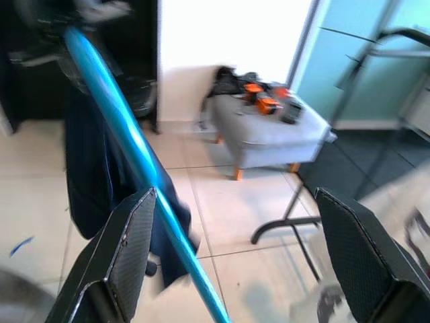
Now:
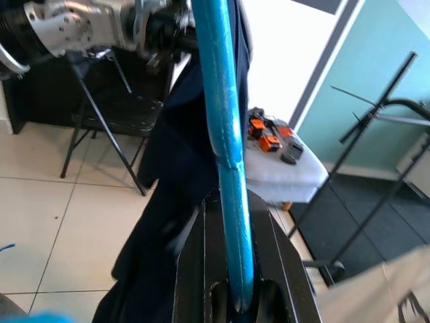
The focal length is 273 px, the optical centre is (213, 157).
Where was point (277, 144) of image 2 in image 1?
[275, 105]
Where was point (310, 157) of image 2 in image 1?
[310, 114]
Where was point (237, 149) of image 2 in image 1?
moved
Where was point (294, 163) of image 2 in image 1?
[294, 122]
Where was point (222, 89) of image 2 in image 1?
moved
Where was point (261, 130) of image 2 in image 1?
[256, 93]
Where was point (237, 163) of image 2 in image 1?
moved
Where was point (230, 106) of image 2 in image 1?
moved
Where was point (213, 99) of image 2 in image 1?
moved
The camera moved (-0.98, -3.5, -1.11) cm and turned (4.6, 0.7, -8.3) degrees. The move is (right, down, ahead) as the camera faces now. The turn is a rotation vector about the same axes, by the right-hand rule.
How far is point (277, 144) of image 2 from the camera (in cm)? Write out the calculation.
Same point in image 1: (275, 105)
Lens distortion: small
Without the rotation = (275, 105) rotated by (-4.6, -0.7, 8.3) degrees = (276, 137)
Parallax in y = 137 - 144 = -7 px, too small to triangulate
Estimated depth ~ 132.9 cm
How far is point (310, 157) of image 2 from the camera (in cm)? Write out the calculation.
Same point in image 1: (310, 114)
Lens distortion: small
Without the rotation = (310, 114) rotated by (-4.6, -0.7, 8.3) degrees = (309, 150)
Parallax in y = 150 - 157 = -7 px, too small to triangulate
Estimated depth ~ 137.2 cm
